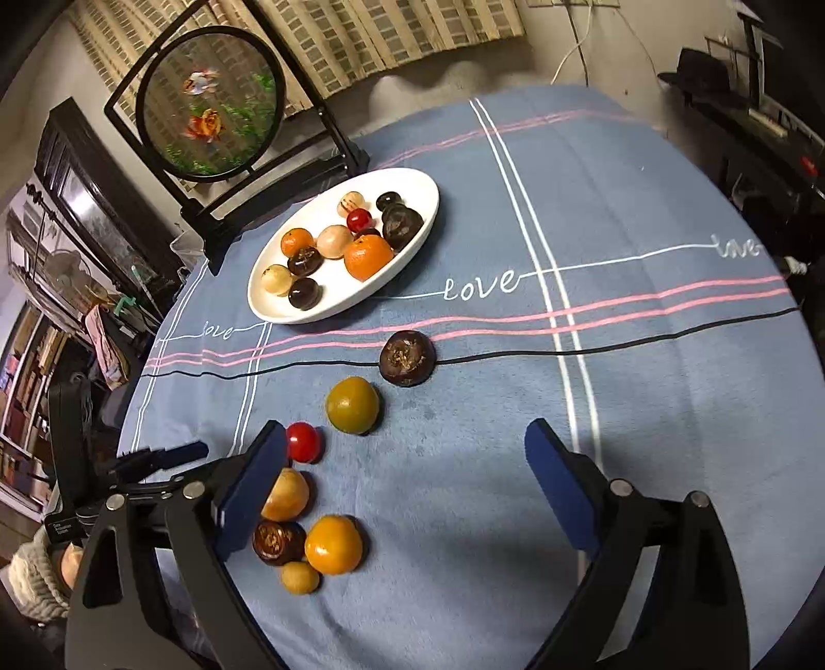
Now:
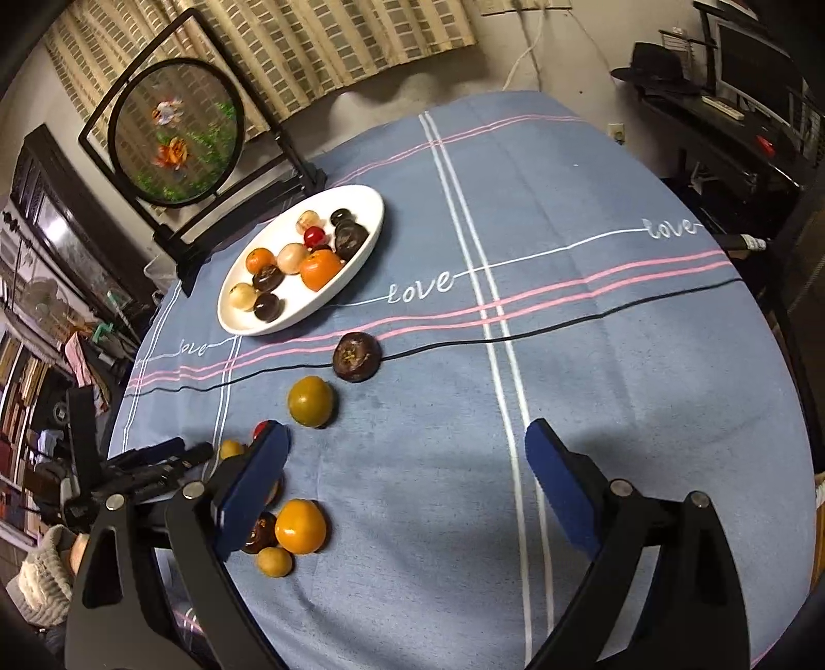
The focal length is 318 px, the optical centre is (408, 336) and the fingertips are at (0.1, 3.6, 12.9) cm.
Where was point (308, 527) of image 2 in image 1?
[344, 548]
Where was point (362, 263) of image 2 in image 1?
[414, 252]
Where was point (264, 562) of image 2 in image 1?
[289, 578]
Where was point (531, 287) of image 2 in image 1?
[604, 298]
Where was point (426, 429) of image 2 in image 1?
[486, 448]
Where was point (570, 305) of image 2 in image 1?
[644, 322]
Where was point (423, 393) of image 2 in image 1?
[484, 406]
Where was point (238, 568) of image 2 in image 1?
[261, 583]
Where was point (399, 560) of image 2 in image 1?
[441, 587]
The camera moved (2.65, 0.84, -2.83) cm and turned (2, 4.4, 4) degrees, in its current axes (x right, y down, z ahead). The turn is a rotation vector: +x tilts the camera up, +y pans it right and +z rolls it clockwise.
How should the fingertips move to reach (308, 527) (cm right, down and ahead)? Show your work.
Match in image 1: (344, 548)
Lens distortion: too large to triangulate
Depth by eye ≈ 18.1 cm
Right of the camera ≈ -6.9 cm
Down from the camera ≈ 13.1 cm
From the fingertips = (right, down, depth) - fingertips = (-6.9, 13.1, 18.1) - (0.1, 3.6, 12.9) = (-7.0, 9.5, 5.2) cm
Would the fingertips close on that exact spot? no
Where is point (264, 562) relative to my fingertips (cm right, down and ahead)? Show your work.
Match in image 1: (289, 578)
Lens distortion: too large to triangulate
Depth by eye ≈ 17.6 cm
Right of the camera ≈ -10.9 cm
Down from the camera ≈ 17.0 cm
From the fingertips = (right, down, depth) - fingertips = (-10.9, 17.0, 17.6) - (0.1, 3.6, 12.9) = (-11.0, 13.4, 4.7) cm
Would the fingertips close on that exact spot? no
